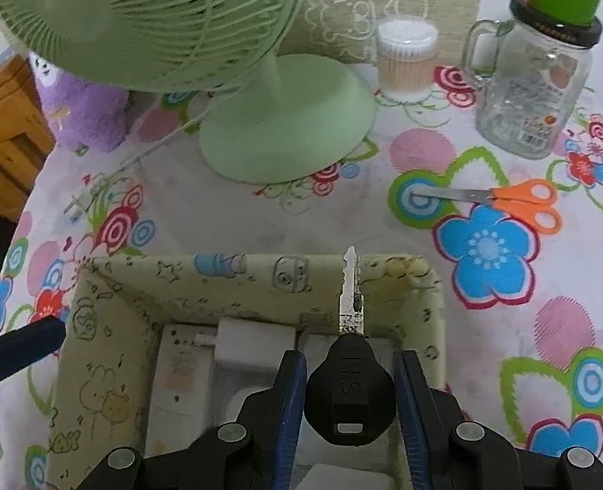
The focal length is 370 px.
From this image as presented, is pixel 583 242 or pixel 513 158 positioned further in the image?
pixel 513 158

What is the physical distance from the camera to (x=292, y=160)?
1.037ft

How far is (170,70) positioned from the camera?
7.25 inches

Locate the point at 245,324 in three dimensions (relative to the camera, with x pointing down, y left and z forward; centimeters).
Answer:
(4.6, 3.3, 21.1)

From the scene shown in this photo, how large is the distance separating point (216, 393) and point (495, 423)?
0.186m

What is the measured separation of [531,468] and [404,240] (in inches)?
8.67

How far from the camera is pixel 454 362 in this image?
0.221m

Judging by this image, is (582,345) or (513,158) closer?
(582,345)

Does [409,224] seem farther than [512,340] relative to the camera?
Yes

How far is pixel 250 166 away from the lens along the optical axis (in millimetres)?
324

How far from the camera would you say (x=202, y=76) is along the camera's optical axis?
0.682 feet

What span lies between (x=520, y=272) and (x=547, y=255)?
3.0 centimetres

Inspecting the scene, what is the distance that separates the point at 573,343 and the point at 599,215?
0.126m

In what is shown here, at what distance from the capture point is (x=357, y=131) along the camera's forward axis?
1.059 feet

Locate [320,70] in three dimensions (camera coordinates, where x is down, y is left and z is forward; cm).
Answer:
(-17.8, -1.5, 34.8)

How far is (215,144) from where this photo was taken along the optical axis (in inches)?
13.48

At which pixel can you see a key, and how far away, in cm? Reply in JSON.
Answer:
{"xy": [351, 375], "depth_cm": 11.6}

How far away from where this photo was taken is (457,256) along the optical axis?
25.6 centimetres

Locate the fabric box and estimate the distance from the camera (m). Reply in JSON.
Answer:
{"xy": [257, 273], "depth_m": 0.171}
